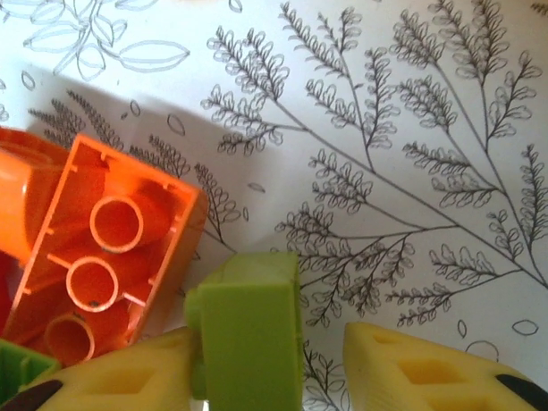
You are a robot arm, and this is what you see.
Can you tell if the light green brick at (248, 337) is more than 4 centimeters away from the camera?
Yes
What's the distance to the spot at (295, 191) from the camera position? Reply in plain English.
The spot at (295, 191) has a depth from the camera of 9.7 centimeters.
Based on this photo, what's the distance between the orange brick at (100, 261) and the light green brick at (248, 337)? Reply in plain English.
The real-world distance between the orange brick at (100, 261) and the light green brick at (248, 337) is approximately 4.0 centimeters.
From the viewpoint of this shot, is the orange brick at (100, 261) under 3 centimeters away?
No
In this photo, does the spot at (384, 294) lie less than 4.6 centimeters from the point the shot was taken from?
No
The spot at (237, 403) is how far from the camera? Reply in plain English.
The spot at (237, 403) sits 6.9 centimeters from the camera.
